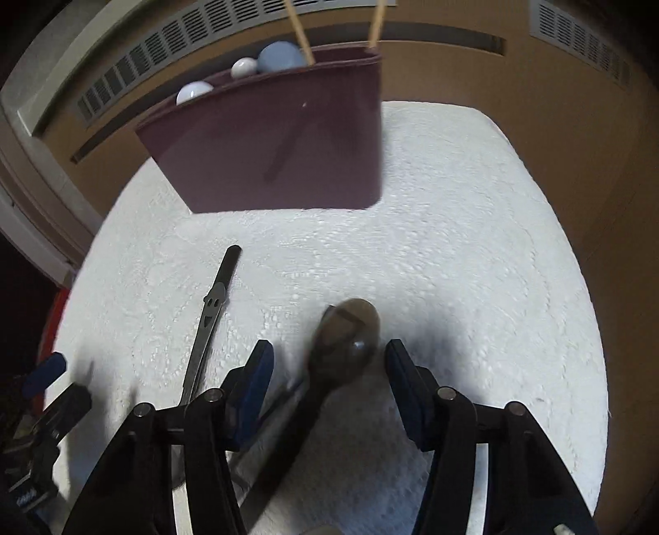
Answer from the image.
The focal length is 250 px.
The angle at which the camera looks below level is 56°.
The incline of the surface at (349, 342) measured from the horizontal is 2°.
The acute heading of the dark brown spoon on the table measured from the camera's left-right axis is 65°.
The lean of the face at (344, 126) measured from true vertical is 0°.
